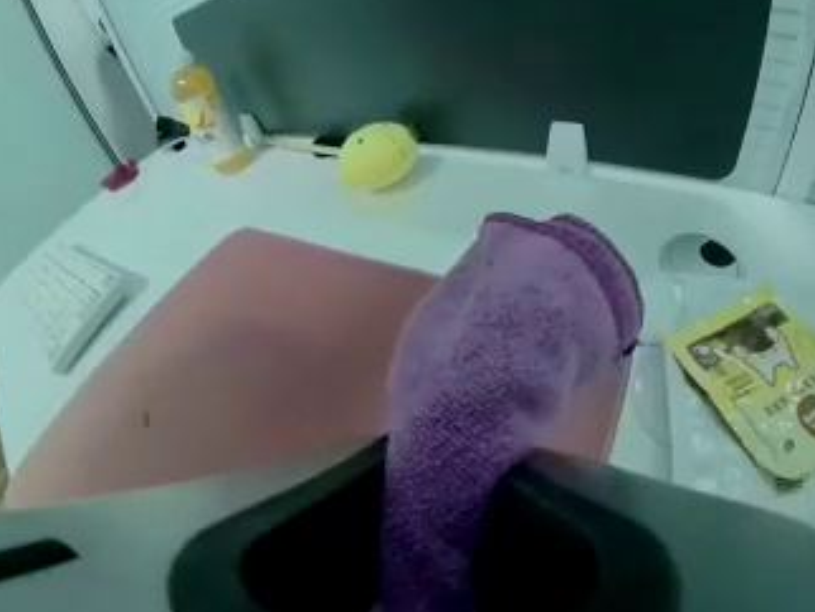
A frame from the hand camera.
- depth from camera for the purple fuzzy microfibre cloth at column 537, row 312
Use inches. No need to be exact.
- 4 in
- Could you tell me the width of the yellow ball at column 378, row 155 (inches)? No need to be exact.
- 3 in
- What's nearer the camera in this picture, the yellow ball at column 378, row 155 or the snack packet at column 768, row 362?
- the snack packet
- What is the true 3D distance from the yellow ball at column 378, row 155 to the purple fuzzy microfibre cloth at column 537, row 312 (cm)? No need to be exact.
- 33 cm
